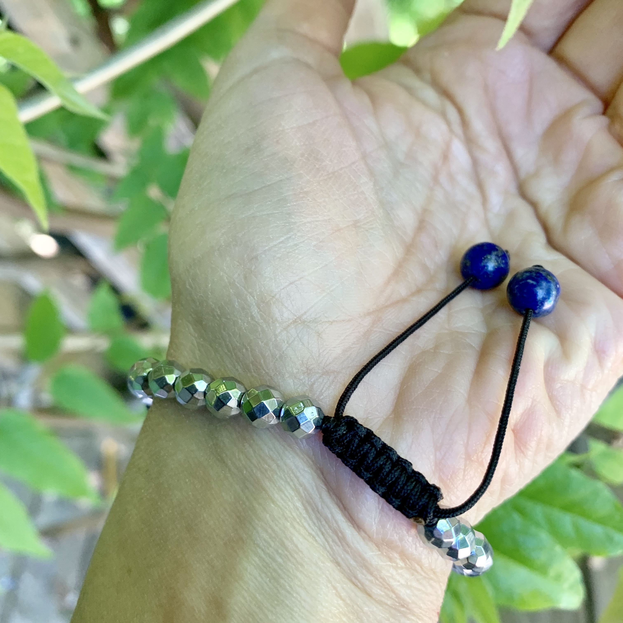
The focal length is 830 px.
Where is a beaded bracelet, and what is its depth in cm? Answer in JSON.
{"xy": [361, 438], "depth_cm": 12.0}
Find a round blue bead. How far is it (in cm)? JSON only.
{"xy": [533, 291], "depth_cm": 13.4}
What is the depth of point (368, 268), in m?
0.140
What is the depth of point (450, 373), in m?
0.132
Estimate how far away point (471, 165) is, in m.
0.158
